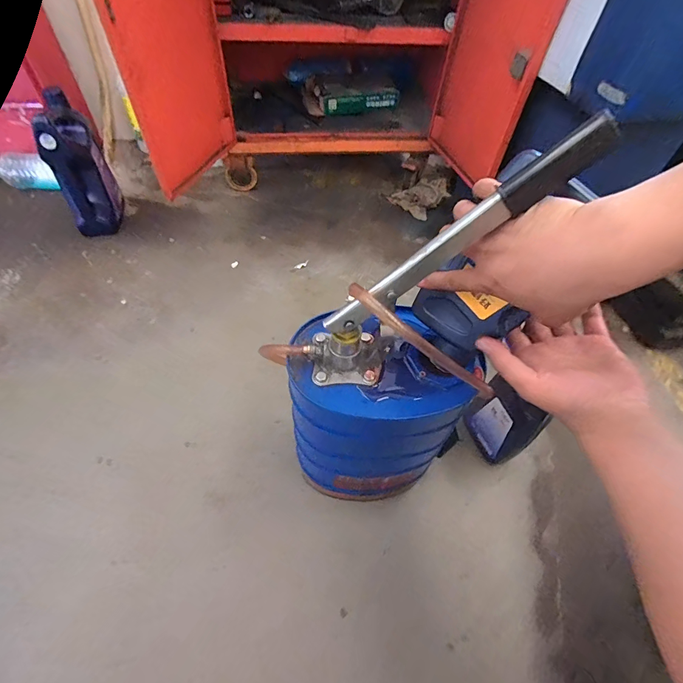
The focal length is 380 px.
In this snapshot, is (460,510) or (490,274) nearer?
(490,274)

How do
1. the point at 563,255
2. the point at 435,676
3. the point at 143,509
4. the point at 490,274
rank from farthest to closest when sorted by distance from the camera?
1. the point at 143,509
2. the point at 435,676
3. the point at 490,274
4. the point at 563,255

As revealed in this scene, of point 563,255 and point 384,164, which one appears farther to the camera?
point 384,164

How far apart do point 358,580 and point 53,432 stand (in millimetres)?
628

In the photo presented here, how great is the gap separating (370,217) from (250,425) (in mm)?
780

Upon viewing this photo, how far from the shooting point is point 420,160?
1204 mm

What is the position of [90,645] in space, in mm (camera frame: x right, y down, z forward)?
(-361, 438, 552)

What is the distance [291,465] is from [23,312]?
28.80 inches

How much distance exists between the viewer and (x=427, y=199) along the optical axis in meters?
1.24

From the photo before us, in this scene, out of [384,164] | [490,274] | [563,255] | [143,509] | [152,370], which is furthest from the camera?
[384,164]

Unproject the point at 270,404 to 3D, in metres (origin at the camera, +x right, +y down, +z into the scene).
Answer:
(-0.150, 0.134, 0.811)

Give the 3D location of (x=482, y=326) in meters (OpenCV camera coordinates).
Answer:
(0.154, -0.017, 0.420)

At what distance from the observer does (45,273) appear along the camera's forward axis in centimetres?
97.2

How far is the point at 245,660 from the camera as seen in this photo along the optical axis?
60.5 cm

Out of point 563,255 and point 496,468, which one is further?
point 496,468

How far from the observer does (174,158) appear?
86.4 cm

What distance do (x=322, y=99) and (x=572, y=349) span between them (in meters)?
1.12

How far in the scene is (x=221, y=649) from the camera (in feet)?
2.00

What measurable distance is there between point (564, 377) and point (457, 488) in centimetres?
41.1

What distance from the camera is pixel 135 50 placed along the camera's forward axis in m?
0.71

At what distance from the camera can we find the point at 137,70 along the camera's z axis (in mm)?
726

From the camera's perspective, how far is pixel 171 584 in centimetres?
64.1

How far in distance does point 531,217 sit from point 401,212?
0.96 meters
